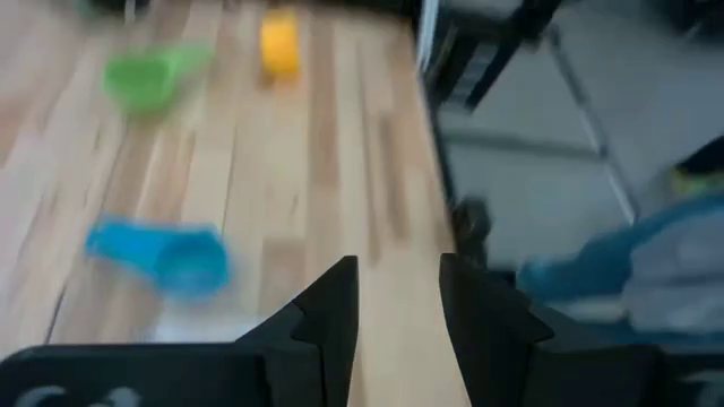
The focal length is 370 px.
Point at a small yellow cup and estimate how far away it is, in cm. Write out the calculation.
Location: (279, 43)
Edges: (260, 46), (298, 44)
Size in pixels = sqrt((298 - 260)^2 + (46 - 44)^2) = 38 px
Real size: about 5.3 cm
Distance from the camera = focal length * real size / size in pixels = 370 * 5.3 / 38 = 51.6 cm
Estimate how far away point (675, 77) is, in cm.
272.7
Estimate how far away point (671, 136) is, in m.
2.298
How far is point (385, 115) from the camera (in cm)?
55.0
